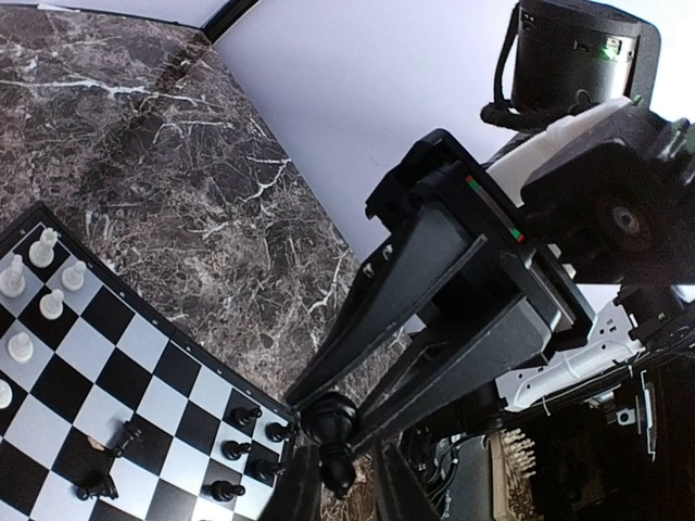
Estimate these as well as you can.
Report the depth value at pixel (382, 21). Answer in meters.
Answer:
Approximately 0.53 m.
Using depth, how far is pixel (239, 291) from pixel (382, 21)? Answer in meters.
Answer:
roughly 0.50 m
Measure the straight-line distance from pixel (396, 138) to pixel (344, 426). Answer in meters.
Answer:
About 0.57 m.
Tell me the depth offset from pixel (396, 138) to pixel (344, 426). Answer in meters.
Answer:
Around -0.50 m, I think.
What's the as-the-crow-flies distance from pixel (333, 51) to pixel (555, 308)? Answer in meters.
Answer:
About 0.60 m apart.
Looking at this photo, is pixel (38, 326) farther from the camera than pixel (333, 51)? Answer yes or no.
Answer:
No
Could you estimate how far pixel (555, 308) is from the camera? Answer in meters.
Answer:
Somewhere near 0.12 m.
